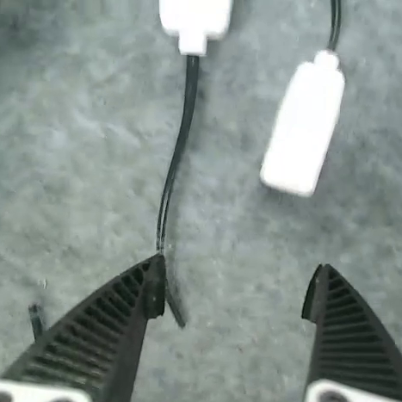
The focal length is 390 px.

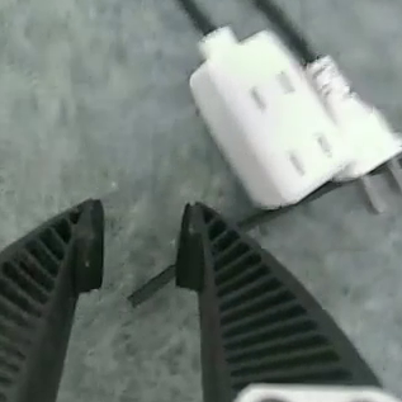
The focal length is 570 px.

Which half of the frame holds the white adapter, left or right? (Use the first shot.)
Right.
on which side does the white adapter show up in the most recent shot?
Right.
